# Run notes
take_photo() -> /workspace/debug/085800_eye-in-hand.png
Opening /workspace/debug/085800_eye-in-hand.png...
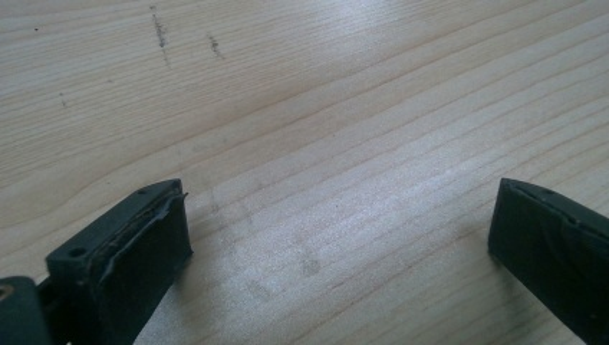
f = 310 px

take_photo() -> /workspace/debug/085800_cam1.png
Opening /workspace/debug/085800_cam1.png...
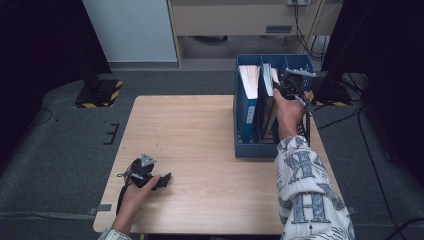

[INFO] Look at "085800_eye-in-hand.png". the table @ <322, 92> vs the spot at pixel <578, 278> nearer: the spot at pixel <578, 278>
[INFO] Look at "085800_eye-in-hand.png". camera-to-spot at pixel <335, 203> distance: 10 cm
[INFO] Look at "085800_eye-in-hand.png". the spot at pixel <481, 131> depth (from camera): 12 cm
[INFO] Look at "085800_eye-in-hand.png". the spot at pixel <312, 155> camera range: 11 cm
